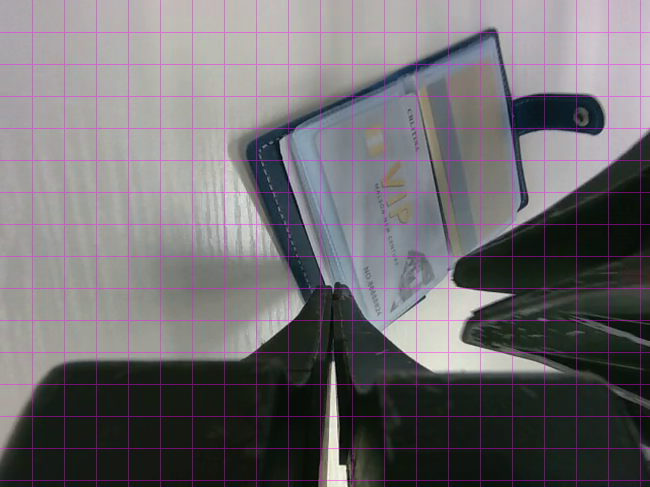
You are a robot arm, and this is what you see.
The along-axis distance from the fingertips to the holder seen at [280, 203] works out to 3 centimeters.
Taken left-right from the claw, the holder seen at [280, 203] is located 2 centimeters to the left.
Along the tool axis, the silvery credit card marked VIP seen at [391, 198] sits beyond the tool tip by 5 centimeters.
